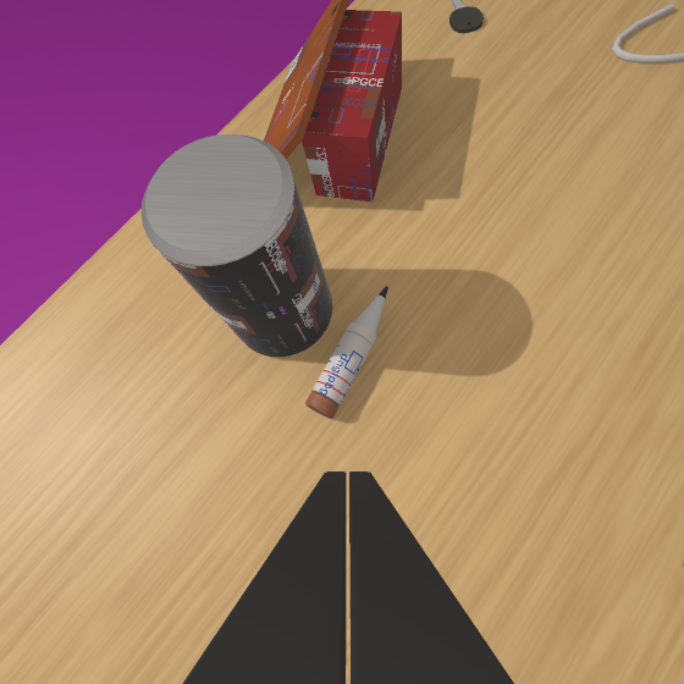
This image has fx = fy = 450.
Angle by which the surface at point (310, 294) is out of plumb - 0°
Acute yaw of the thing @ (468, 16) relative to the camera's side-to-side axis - 78°
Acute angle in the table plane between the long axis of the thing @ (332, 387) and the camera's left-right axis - 62°
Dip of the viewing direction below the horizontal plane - 68°
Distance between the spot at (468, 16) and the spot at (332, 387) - 33 cm
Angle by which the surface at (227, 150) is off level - 0°
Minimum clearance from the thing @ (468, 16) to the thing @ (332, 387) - 24 cm
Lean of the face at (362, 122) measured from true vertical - 90°
